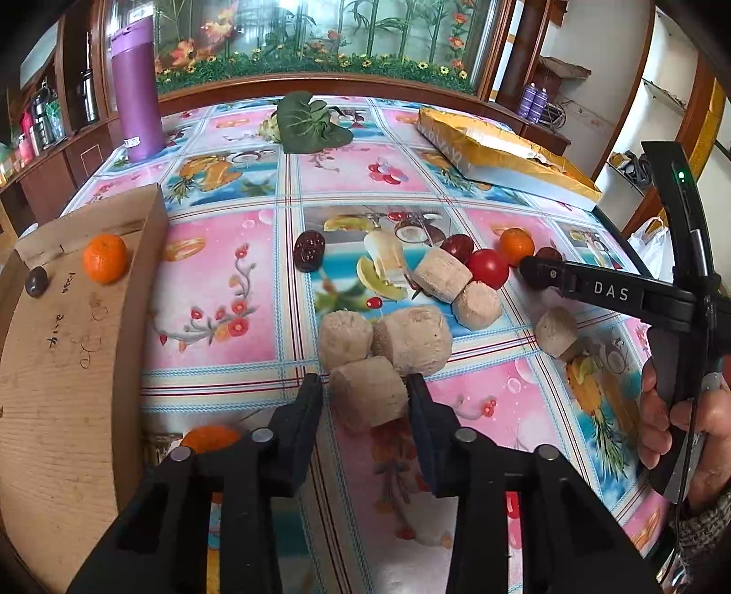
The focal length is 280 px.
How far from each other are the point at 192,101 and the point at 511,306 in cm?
129.3

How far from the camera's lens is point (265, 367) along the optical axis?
0.429 ft

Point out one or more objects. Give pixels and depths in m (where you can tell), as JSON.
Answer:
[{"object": "pale cork-like chunk", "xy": [368, 394], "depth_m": 0.105}, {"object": "wooden tray", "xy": [69, 365]}]

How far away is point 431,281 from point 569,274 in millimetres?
83

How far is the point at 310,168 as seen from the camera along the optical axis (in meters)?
0.252

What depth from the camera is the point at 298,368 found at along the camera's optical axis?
0.438 feet

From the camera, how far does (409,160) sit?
294 millimetres

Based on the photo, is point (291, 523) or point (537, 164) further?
point (537, 164)

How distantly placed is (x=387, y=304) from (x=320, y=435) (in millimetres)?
83

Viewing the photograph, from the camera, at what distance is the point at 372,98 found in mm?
417

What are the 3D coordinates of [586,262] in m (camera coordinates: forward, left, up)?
(0.243, -0.253, 0.052)

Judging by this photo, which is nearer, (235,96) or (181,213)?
(181,213)

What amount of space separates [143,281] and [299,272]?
100mm

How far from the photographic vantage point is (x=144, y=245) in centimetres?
12.9

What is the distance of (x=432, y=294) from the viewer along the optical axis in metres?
0.164

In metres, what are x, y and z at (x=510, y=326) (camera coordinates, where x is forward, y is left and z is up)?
(0.168, -0.097, -0.012)

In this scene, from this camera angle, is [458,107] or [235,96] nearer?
[235,96]

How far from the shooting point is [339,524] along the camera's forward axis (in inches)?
3.60
